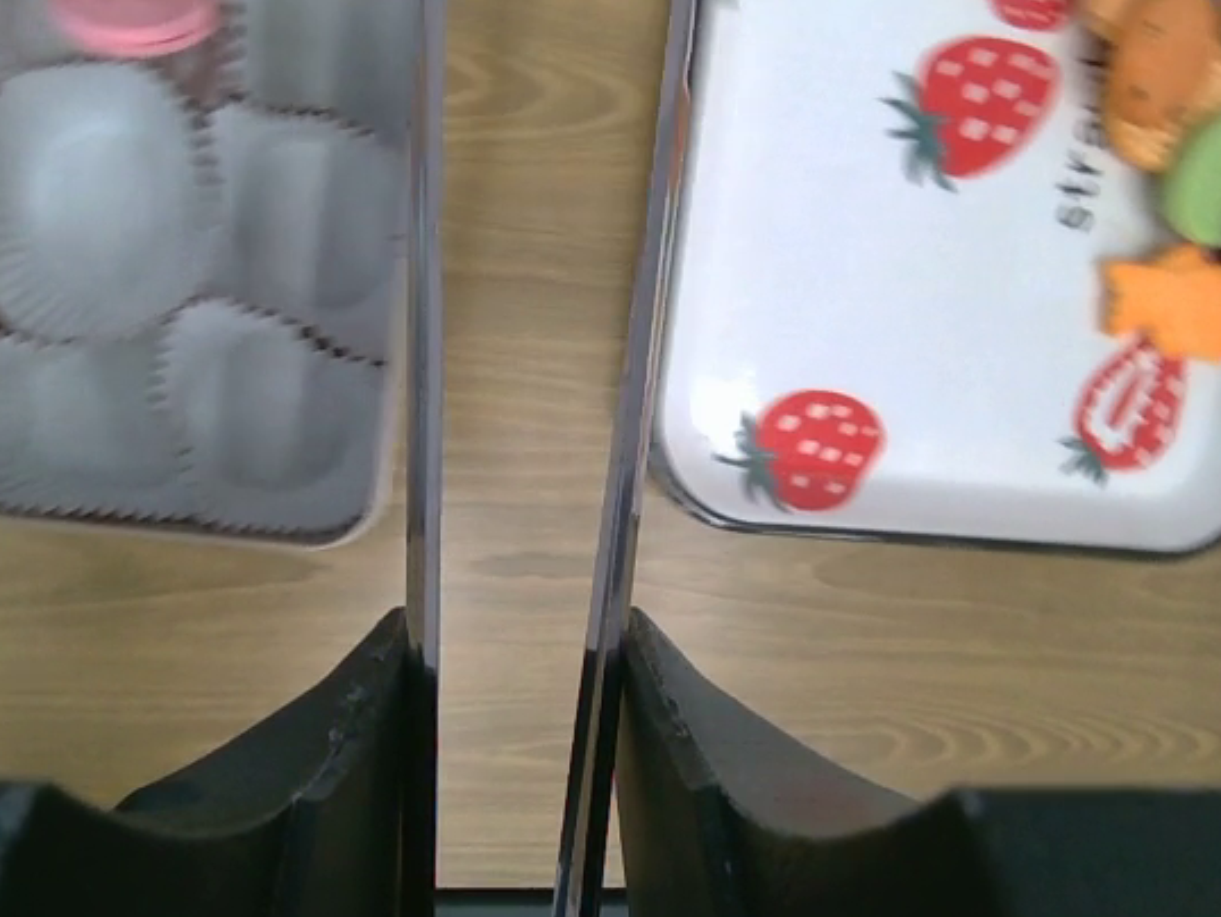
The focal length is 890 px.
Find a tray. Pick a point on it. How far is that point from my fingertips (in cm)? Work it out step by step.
Where the fingertips would meet: pixel (516, 627), depth ≈ 14.9 cm
Tray: pixel (103, 289), depth ≈ 26.1 cm
Ahead = object depth - fingertip depth = 26.1 - 14.9 = 11.2 cm
Right of the fingertips ≈ -12.4 cm
Down from the fingertips ≈ -8.7 cm
Total distance = sqrt(ahead^2 + right^2 + down^2) = sqrt(11.2^2 + (-12.4)^2 + (-8.7)^2) = 18.8 cm
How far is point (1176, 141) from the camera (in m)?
0.31
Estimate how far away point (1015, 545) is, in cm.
33.9
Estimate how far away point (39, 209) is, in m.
0.25
